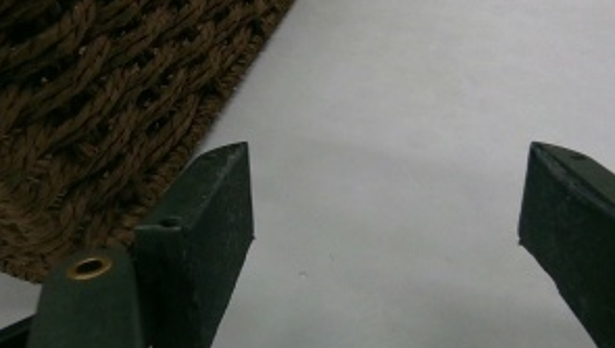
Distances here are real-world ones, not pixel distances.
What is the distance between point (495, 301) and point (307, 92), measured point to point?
0.117m

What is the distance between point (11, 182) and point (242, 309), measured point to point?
0.068m

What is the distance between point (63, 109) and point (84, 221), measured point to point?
0.033m

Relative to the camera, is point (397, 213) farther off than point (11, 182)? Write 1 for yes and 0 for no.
1

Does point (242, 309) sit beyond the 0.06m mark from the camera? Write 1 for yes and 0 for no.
1

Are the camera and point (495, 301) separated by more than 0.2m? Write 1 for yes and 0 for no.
0

